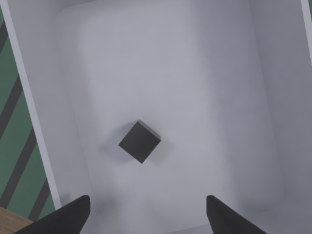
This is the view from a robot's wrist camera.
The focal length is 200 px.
I want to know how far the cube at pixel (140, 141) is from the camera. Use millimetres. Digits only.
190

From this vantage point, how far off is the bin at pixel (185, 90), in millimetres? Digits only.
217

Which sits further from the lens, pixel (281, 71) or pixel (185, 65)?
pixel (185, 65)

Depth of pixel (205, 39) from the viewer, in millimetres? Digits only.
213

Estimate depth: pixel (196, 69). Use millimetres. Digits only.
215

Which of the two, pixel (38, 138) or pixel (240, 81), is further from the camera?
pixel (240, 81)

